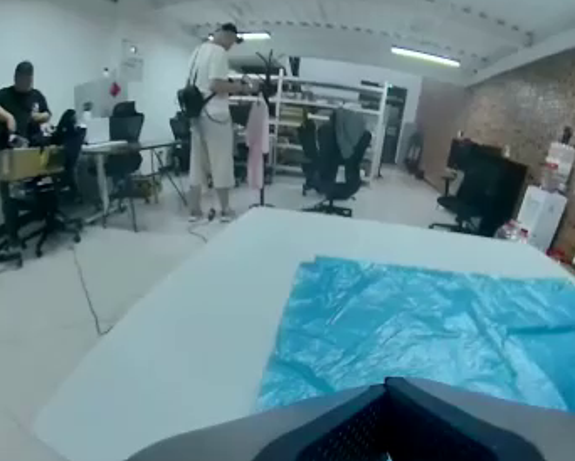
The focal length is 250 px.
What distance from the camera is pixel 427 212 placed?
321.3 cm

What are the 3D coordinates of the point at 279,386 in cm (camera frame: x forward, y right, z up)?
(21.4, -1.4, -14.1)

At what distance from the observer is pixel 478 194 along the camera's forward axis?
211.8 centimetres

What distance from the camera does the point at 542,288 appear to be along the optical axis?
0.300 m

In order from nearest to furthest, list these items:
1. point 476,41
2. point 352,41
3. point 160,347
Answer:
1. point 160,347
2. point 476,41
3. point 352,41

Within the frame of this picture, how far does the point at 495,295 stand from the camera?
0.301 meters

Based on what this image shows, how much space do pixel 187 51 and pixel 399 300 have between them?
5409 mm

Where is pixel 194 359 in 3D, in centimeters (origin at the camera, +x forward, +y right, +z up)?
(24.9, -10.1, -12.7)

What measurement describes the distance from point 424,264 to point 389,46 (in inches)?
194.24

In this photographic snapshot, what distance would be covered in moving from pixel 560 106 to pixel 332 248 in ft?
9.621

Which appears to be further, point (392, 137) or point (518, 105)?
point (392, 137)

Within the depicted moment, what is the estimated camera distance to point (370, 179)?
450.6cm

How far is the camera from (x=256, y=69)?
17.369 ft

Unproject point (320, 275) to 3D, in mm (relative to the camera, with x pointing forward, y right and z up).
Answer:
(388, 49, -69)

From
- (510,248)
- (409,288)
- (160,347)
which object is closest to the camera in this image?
(160,347)

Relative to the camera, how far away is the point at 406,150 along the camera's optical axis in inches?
207.46

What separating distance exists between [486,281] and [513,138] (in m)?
3.270

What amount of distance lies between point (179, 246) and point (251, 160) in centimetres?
118.2

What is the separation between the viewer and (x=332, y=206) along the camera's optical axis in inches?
103.48

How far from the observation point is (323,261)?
424 mm

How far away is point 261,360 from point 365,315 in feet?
0.448

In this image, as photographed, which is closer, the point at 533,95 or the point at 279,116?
the point at 533,95

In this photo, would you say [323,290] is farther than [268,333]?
Yes
